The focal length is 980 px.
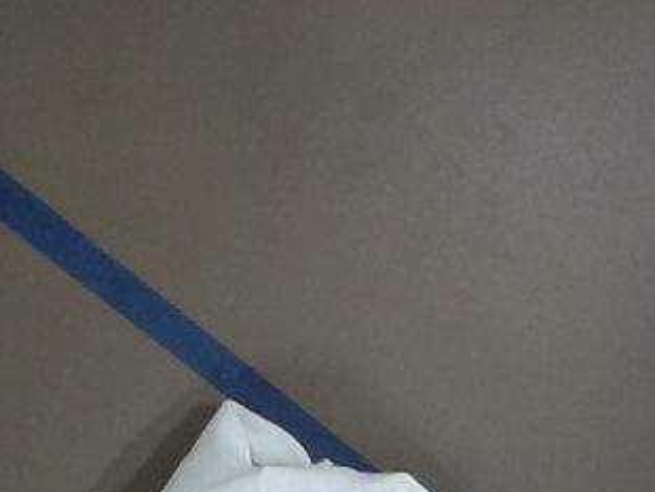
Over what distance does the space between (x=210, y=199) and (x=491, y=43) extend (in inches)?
4.07

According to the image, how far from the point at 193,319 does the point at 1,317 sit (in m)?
0.048

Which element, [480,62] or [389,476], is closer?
[389,476]

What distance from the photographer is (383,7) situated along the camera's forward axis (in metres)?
0.286

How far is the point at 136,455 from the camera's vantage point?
0.255m

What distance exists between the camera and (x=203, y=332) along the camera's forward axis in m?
0.262

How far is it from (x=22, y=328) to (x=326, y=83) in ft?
0.347

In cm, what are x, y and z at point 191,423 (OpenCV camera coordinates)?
(-3.6, 4.6, 26.1)

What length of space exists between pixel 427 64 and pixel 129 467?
0.142 m

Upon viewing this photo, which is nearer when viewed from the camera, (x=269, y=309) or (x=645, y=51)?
(x=269, y=309)

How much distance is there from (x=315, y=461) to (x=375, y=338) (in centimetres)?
3.8

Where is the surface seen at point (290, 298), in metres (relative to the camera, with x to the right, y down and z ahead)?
(-0.010, 0.014, 0.272)

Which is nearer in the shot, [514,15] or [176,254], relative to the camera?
[176,254]

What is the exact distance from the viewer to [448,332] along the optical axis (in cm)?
29.2

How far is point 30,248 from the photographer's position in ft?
0.805

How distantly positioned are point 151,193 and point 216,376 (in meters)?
0.052

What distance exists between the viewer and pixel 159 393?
258mm

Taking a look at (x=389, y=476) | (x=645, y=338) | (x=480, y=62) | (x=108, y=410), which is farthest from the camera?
(x=645, y=338)

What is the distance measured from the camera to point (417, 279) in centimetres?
28.8

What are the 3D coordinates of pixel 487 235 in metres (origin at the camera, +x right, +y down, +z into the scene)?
(0.048, -0.003, 0.298)

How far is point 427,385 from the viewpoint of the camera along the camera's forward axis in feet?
0.947

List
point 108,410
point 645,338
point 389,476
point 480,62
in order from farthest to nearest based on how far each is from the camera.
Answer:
point 645,338 > point 480,62 > point 389,476 > point 108,410

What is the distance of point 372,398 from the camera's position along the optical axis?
28.1 centimetres
